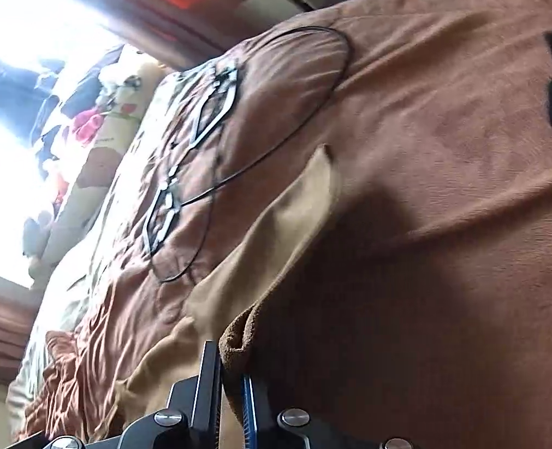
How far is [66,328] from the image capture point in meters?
0.75

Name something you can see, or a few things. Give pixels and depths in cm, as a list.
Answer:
- wide bed (480,237): 15.9 cm

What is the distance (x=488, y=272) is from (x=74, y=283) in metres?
1.14

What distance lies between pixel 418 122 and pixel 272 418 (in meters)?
0.22

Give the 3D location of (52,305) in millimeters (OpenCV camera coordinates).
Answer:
(-786, 266, 1020)

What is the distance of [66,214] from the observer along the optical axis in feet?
4.79

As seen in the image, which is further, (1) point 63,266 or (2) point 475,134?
(1) point 63,266

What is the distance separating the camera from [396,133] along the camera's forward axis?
0.24 meters

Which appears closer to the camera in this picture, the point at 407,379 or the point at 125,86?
the point at 407,379

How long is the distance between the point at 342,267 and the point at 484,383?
0.12m

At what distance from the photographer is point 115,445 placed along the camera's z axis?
0.215 ft

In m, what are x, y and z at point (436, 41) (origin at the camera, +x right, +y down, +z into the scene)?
(0.135, -0.155, 0.236)

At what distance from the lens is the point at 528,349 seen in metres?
0.12

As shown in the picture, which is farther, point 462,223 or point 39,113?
point 39,113

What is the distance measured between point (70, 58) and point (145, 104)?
2.649 ft

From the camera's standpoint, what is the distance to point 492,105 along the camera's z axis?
181 millimetres

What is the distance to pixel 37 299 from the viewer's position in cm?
146.6

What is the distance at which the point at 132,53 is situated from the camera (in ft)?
4.77
